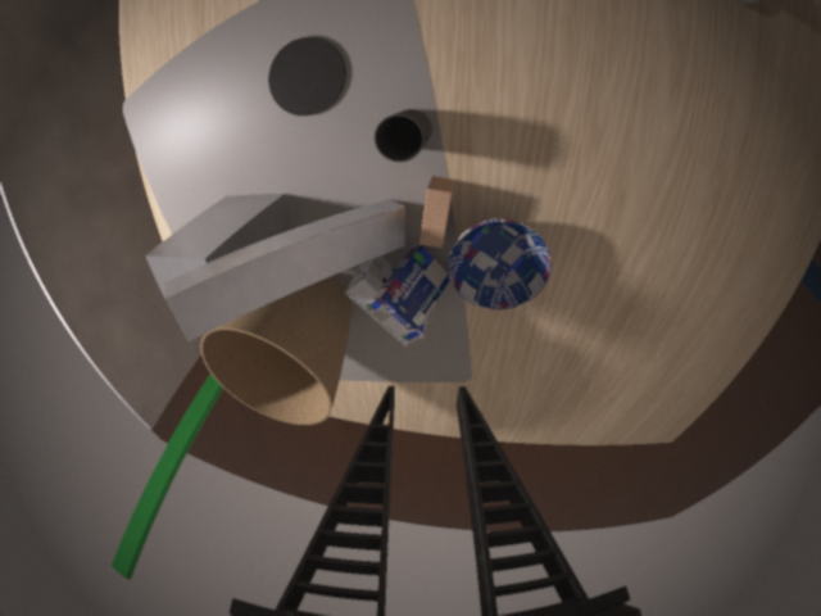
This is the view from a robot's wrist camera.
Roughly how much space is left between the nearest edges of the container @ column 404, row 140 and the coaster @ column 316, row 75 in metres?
around 0.061 metres
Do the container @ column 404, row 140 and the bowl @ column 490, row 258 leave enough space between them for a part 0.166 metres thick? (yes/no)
no
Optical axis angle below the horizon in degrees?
around 49 deg
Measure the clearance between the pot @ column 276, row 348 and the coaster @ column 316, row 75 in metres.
around 0.188 metres
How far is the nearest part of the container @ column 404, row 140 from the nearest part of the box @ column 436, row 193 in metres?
around 0.033 metres
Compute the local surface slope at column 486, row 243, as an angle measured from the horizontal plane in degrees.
around 0 deg
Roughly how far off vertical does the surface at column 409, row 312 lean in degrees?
around 35 deg
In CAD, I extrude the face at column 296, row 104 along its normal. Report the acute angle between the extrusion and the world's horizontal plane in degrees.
around 90 deg
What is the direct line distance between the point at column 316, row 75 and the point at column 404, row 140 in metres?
around 0.116 metres
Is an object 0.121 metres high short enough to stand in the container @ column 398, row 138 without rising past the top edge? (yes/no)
no
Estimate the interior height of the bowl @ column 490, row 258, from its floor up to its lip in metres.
around 0.039 metres
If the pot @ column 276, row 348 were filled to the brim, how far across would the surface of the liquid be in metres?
around 0.167 metres
